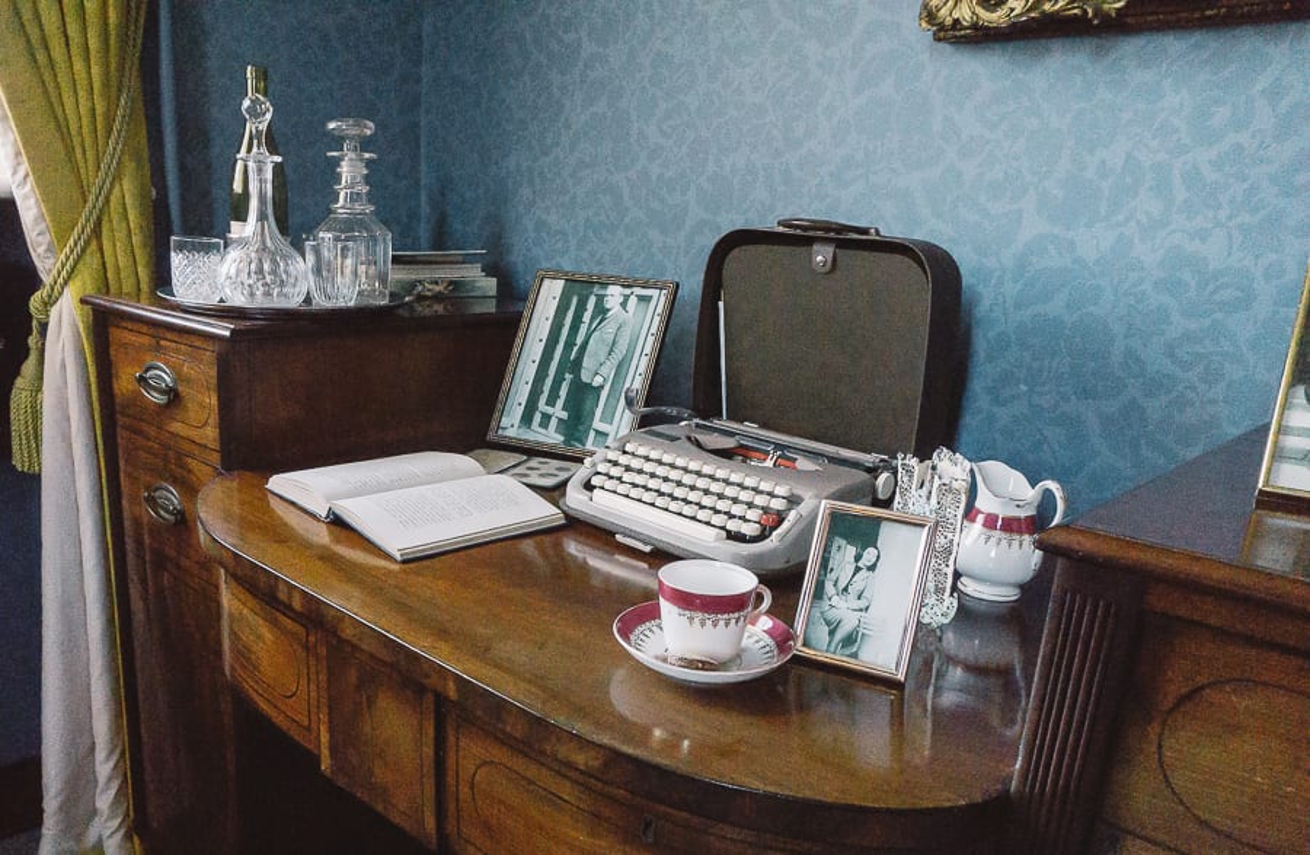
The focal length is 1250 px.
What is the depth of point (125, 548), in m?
1.75
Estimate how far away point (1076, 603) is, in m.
0.87
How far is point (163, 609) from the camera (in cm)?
169.1
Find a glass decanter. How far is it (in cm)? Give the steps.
Location: (261, 236)
Endpoints: (256, 95), (264, 305)
Apparent size = √((264 − 256)² + (305 − 95)²) = 210 px
Real size ≈ 25.6 cm
Distance from the camera = focal length × real size / apparent size = 1250 × 25.6 / 210 = 152.4 cm
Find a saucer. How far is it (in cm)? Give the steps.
Location: (737, 669)
Endpoints: (614, 637), (789, 656)
Apparent size = √((789 − 614)² + (656 − 637)²) = 176 px
Real size ≈ 14.7 cm
Distance from the camera = focal length × real size / apparent size = 1250 × 14.7 / 176 = 104.4 cm
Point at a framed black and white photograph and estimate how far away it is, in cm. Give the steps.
Location: (581, 360)
Endpoints: (523, 446), (635, 280)
Apparent size = √((635 − 523)² + (446 − 280)²) = 200 px
Real size ≈ 25.4 cm
Distance from the camera = focal length × real size / apparent size = 1250 × 25.4 / 200 = 158.8 cm
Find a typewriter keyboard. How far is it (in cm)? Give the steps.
Location: (689, 494)
Endpoints: (585, 465), (786, 516)
Apparent size = √((786 − 585)² + (516 − 465)²) = 207 px
Real size ≈ 20.7 cm
Distance from the camera = focal length × real size / apparent size = 1250 × 20.7 / 207 = 125.0 cm
